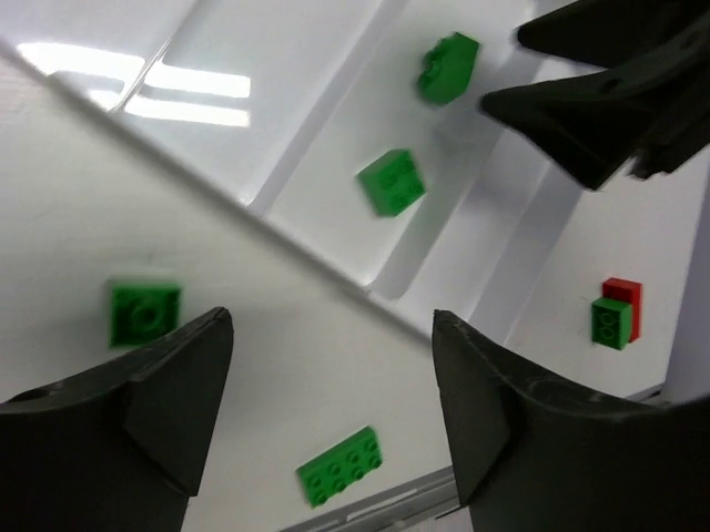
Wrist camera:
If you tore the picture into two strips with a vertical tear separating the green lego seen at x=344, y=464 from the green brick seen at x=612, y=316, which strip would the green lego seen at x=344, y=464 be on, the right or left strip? left
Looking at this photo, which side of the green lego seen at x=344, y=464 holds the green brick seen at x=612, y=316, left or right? right
